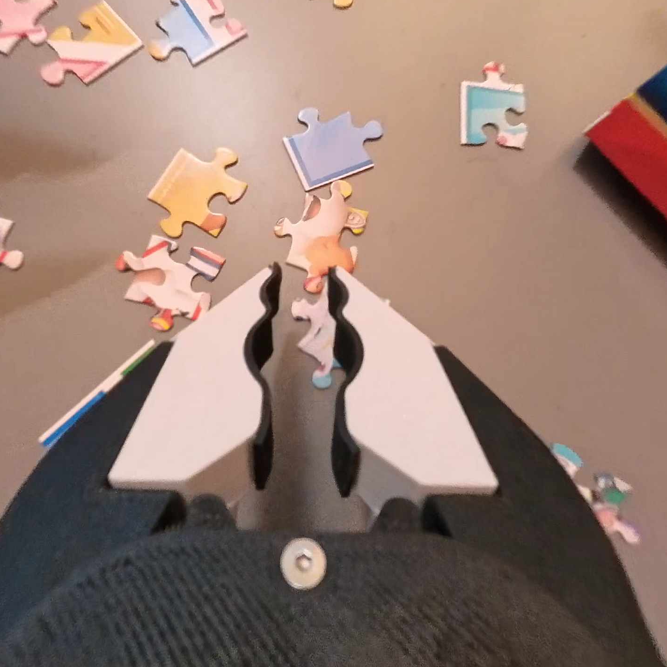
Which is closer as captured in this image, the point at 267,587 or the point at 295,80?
the point at 267,587

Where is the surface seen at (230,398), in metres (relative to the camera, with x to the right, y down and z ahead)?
(-0.022, 0.013, 0.079)

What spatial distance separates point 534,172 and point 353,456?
0.195m

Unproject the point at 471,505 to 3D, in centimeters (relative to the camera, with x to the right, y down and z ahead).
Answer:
(2.1, 2.7, 6.5)

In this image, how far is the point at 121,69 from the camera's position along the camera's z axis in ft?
0.591

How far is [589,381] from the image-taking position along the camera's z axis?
0.634 feet

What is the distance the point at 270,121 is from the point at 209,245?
74mm

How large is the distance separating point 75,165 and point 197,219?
69mm

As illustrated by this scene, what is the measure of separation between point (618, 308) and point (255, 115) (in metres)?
0.208

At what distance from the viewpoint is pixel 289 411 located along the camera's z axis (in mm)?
176

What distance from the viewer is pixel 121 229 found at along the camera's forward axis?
0.570 feet

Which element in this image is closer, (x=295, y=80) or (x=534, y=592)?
(x=534, y=592)

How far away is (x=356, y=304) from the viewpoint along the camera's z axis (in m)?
0.109

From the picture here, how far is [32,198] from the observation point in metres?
0.170

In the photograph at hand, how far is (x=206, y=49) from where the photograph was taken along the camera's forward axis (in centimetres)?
18.5

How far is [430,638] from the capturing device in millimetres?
48

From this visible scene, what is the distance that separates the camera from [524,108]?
0.668 ft

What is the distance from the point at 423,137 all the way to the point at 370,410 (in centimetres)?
17.3

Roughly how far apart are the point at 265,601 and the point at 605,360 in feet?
0.665

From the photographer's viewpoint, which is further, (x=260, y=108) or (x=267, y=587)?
(x=260, y=108)

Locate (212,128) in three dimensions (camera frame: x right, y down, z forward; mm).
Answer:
(-64, -108, 183)
